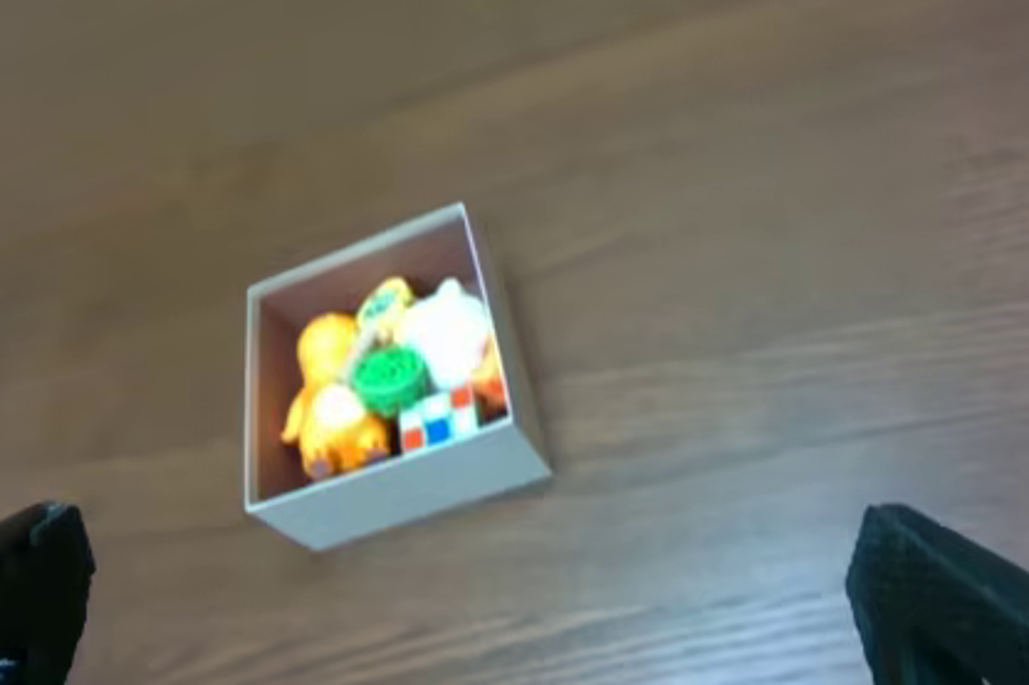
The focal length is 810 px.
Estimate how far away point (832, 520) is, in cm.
48.0
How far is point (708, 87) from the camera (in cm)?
72.2
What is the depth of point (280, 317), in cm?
67.2
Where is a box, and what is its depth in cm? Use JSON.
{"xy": [429, 480], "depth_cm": 53.8}
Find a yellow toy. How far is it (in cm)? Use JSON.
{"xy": [342, 436], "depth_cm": 57.1}
